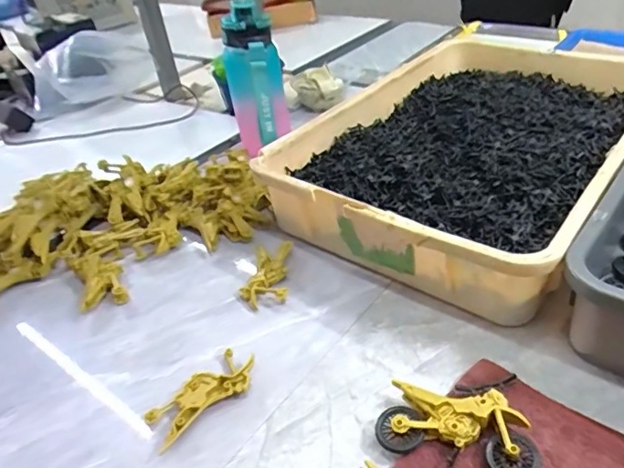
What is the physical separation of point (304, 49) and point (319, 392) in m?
1.17

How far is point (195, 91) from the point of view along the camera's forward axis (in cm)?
108.1

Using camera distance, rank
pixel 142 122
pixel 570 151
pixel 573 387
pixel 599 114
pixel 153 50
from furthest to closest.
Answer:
pixel 153 50
pixel 142 122
pixel 599 114
pixel 570 151
pixel 573 387

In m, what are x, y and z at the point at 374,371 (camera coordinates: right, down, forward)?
(0.056, 0.124, 0.456)

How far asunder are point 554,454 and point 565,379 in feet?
0.26

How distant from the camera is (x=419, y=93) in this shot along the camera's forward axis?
2.527 feet

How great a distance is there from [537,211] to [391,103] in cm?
31.5

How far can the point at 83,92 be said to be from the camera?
1016 millimetres

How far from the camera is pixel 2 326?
57.4cm

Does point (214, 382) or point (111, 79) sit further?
point (111, 79)

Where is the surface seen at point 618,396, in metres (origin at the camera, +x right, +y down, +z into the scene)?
(0.252, 0.133, 0.401)

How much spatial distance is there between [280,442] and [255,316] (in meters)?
0.15

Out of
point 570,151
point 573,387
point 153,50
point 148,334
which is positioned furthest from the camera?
point 153,50

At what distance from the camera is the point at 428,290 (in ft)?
1.67

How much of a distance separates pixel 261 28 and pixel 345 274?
1.206 feet

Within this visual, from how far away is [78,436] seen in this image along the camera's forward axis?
17.73 inches

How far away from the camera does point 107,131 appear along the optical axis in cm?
95.2

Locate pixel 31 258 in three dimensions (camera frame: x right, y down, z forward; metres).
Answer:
(-0.325, 0.028, 0.616)

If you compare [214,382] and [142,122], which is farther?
[142,122]

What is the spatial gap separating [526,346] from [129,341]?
0.39 meters

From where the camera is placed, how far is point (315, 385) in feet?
1.48

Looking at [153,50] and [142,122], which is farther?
[153,50]

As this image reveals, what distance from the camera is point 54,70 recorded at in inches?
36.18
